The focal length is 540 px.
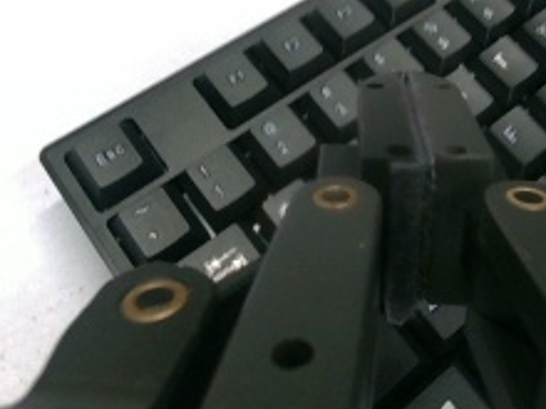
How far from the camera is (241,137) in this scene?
0.144m

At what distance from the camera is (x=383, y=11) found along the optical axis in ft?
0.507

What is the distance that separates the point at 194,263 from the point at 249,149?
0.109 feet

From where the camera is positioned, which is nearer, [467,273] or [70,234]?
[467,273]

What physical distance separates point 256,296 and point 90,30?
14.3cm

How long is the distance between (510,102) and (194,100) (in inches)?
3.47

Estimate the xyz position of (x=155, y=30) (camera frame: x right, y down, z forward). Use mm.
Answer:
(-37, -56, 176)

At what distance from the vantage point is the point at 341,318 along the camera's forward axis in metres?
0.058

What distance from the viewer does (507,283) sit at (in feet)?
0.222

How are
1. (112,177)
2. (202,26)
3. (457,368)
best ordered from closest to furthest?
(457,368)
(112,177)
(202,26)

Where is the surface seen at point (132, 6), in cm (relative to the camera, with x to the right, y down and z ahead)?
(-4.5, -6.5, 18.0)

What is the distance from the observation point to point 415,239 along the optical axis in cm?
8.5

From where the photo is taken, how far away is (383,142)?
0.086 meters

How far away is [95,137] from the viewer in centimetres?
14.4

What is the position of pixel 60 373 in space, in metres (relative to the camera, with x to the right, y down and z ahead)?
(-0.021, 0.017, 0.059)

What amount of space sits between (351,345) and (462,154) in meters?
0.040

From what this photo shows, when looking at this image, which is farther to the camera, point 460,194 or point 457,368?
point 457,368

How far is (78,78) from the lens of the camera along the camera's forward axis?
6.74 inches

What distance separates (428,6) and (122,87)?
96 mm

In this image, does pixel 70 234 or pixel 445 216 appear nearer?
pixel 445 216

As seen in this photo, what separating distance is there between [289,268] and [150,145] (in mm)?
89

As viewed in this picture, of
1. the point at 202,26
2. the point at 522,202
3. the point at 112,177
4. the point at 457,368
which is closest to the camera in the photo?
the point at 522,202

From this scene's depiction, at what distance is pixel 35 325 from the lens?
150 millimetres
